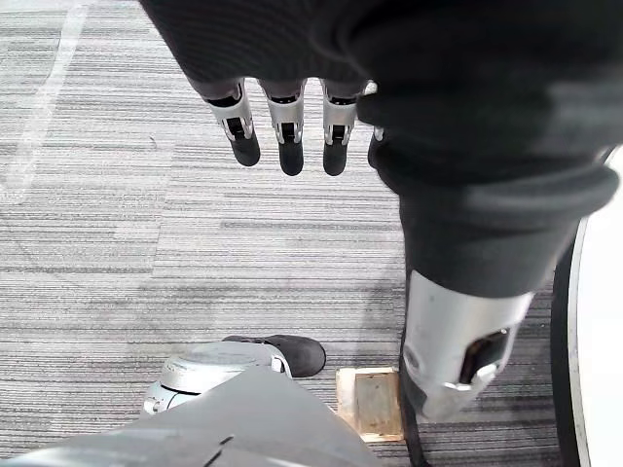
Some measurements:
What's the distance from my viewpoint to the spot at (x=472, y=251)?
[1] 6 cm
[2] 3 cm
[1]
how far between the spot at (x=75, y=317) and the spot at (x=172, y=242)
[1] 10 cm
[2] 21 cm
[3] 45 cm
[2]
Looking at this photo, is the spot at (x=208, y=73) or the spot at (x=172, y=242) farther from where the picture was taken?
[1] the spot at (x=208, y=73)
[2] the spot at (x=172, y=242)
[2]
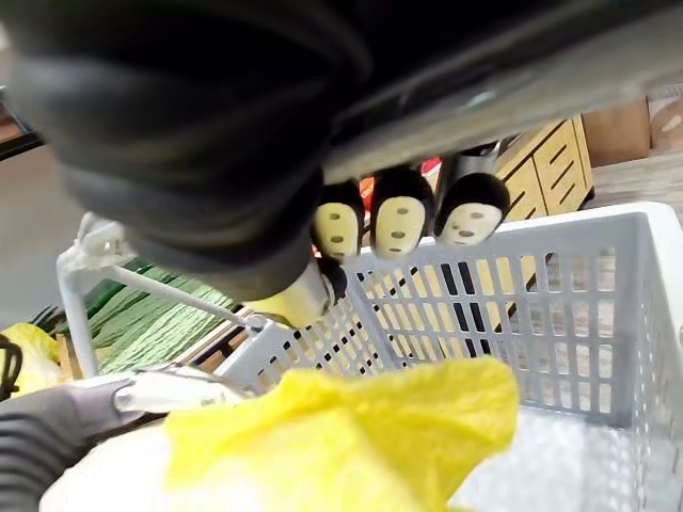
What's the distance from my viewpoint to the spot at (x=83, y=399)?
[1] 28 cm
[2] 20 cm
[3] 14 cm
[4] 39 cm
[3]
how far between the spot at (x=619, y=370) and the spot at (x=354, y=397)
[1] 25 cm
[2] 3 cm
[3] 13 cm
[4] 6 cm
[1]
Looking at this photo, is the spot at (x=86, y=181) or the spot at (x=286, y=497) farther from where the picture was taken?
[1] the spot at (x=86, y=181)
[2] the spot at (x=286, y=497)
[2]
